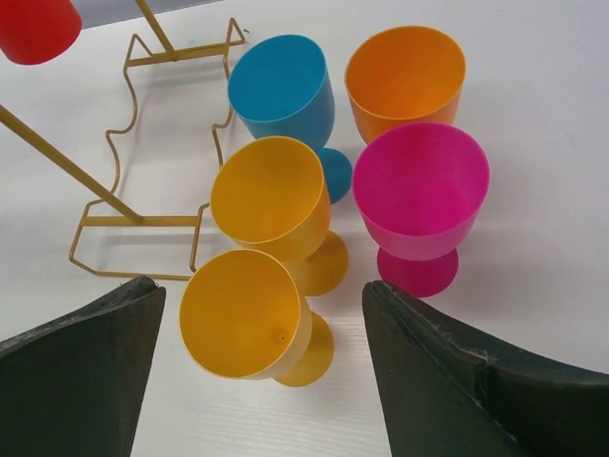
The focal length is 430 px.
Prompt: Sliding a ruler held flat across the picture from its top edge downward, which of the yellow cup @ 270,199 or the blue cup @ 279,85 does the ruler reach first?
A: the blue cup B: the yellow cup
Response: A

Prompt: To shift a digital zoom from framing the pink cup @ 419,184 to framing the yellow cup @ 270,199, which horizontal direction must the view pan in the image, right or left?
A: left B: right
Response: A

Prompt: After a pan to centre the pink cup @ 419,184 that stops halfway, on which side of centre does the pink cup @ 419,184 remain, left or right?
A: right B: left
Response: A

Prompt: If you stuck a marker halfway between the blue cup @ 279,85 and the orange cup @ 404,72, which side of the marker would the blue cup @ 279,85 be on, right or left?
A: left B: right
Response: A

